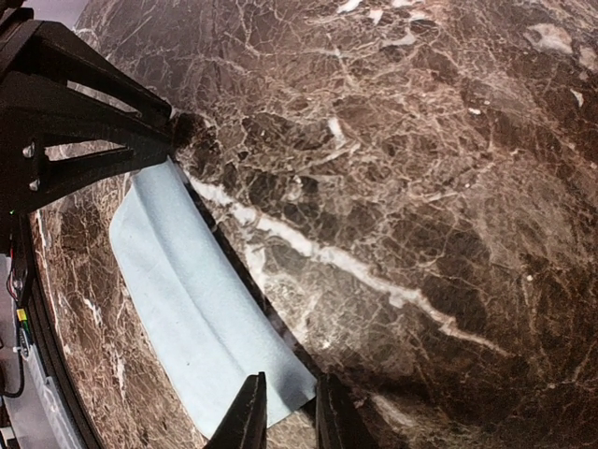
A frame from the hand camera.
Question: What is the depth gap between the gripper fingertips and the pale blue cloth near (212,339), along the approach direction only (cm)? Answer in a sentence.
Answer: Ignoring sideways offset, the pale blue cloth near (212,339) is ahead of the fingertips along the approach axis by 2.7cm.

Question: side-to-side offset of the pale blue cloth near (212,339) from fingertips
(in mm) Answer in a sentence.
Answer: The TCP must translate sideways to align with the pale blue cloth near (212,339), by 32mm left.

